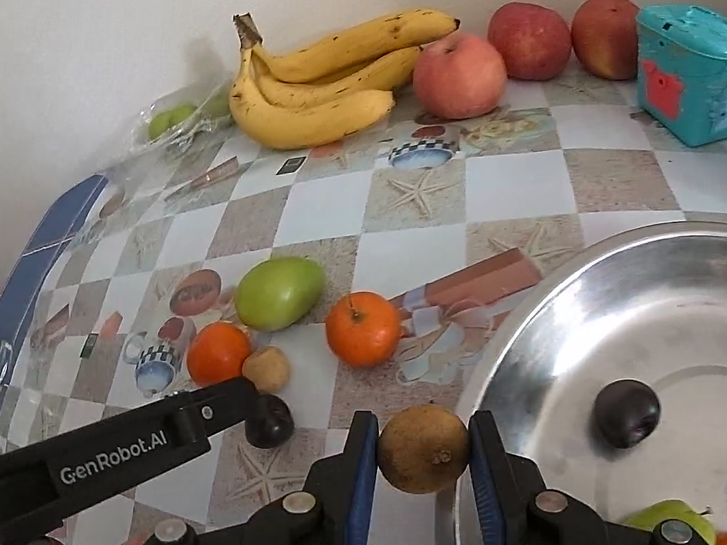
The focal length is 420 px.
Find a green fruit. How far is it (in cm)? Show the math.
Location: (281, 287)
Endpoints: (240, 319), (316, 262)
Span in pixels = √((316 − 240)² + (319 − 262)²) = 95 px
Real span ≈ 5.3 cm
Distance from the camera = focal length × real span ÷ span in pixels = 420 × 5.3 ÷ 95 = 23.4 cm
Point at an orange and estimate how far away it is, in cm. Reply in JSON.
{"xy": [220, 350], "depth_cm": 20.6}
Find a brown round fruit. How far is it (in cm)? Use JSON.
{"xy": [421, 443], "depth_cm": 11.0}
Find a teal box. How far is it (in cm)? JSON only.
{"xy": [700, 64], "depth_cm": 18.0}
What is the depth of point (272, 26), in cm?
36.3
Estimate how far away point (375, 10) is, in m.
0.347
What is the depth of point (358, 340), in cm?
19.2
